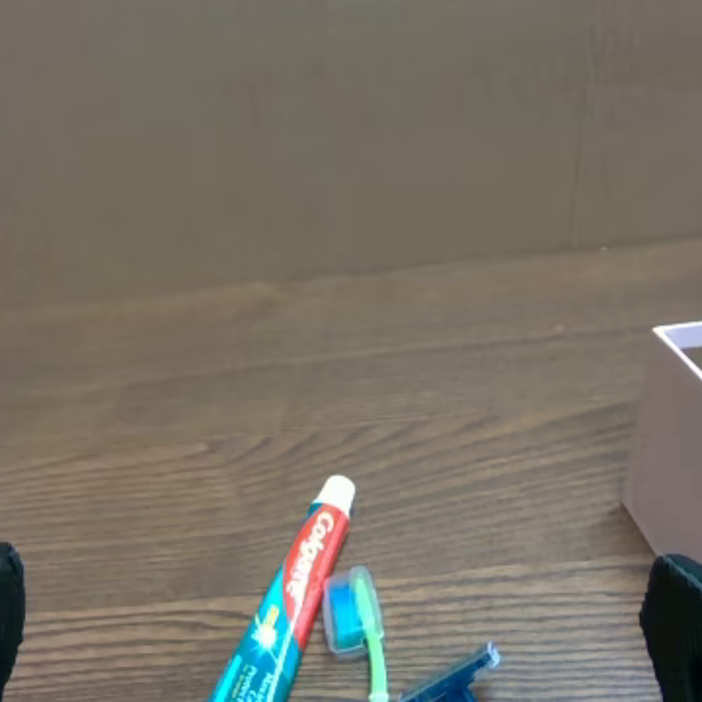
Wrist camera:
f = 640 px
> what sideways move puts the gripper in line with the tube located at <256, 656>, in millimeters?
Left by 33 mm
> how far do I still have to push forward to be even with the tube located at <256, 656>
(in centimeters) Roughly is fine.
About 10 cm
